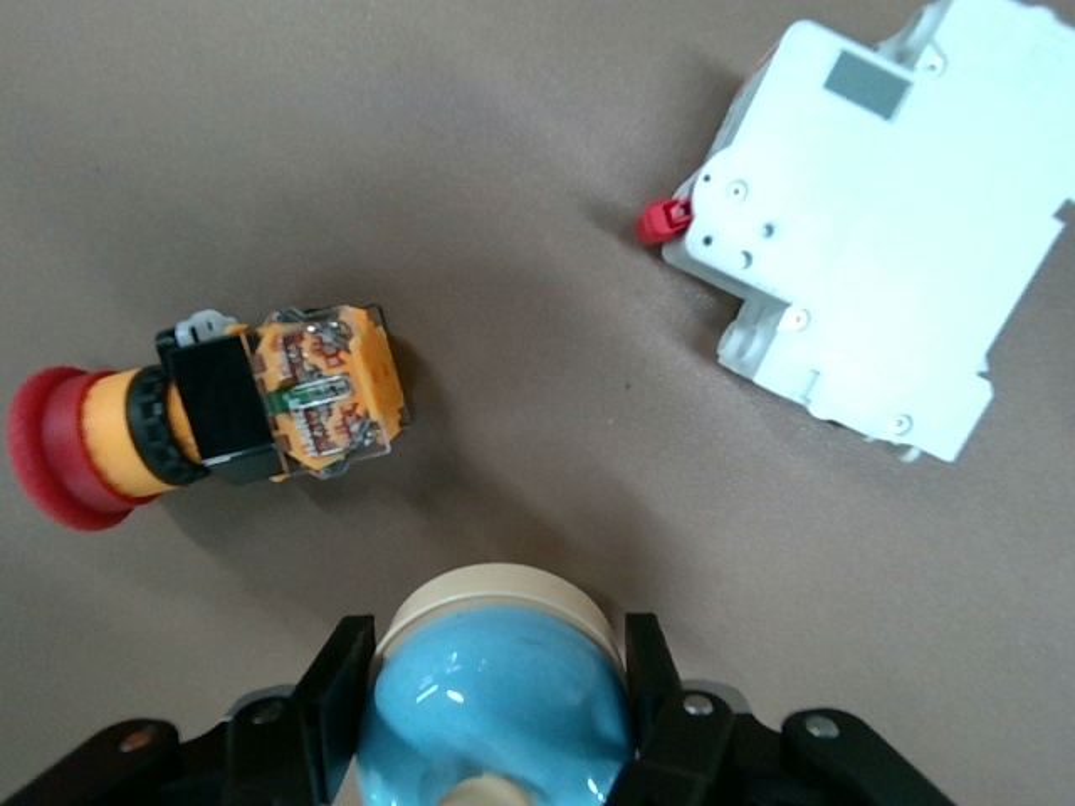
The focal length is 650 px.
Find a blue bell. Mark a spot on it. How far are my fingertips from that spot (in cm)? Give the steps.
Where the fingertips would meet: at (498, 642), depth ≈ 16.4 cm
Blue bell: at (496, 712), depth ≈ 12.2 cm
Forward = object depth − fingertip depth = 12.2 − 16.4 = -4.2 cm
Right of the fingertips ≈ 0.2 cm
Down from the fingertips ≈ -0.2 cm
Total distance = √(forward² + right² + down²) = √((-4.2)² + 0.2² + (-0.2)²) = 4.2 cm
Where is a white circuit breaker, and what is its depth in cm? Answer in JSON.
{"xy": [864, 234], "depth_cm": 11.7}
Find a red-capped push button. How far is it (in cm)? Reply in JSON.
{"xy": [204, 413], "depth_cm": 13.4}
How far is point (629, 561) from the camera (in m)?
0.167
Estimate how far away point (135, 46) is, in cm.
15.0
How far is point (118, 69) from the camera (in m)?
0.151
